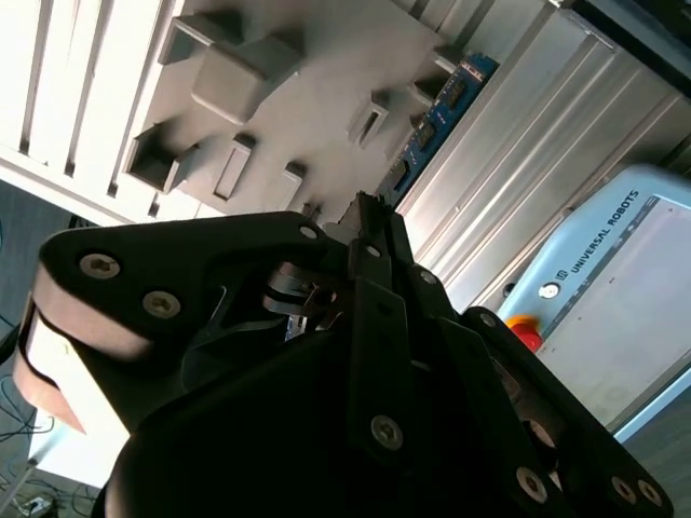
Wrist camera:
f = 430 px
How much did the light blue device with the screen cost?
Can't tell from the photo.
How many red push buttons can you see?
One
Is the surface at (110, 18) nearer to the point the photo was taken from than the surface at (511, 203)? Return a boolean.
True
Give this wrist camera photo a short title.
Black gripper above a grey fixture
